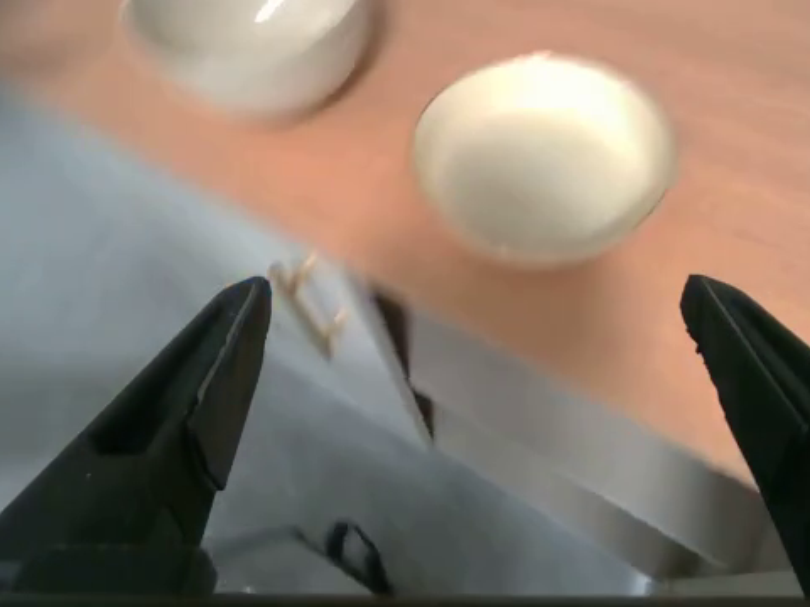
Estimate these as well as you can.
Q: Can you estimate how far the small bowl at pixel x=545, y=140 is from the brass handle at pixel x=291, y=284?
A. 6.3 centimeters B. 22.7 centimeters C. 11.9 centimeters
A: B.
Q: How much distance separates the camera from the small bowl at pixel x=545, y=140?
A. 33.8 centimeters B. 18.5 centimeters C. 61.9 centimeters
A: A.
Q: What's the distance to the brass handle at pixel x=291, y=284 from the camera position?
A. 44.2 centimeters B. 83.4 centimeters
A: A.
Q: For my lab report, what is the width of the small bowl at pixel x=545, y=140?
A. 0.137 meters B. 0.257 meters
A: A.
